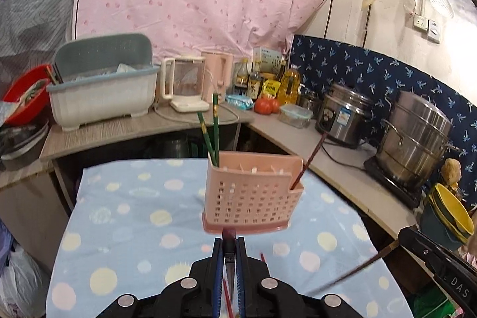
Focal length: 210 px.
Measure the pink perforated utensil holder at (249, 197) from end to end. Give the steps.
Real size ≈ 16.0 cm
Opposite edges: (251, 233), (256, 153)
Apparent size = √((256 − 251)² + (233 − 153)²) = 80 px
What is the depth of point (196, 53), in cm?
86.4
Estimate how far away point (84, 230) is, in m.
0.34
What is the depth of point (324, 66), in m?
1.01
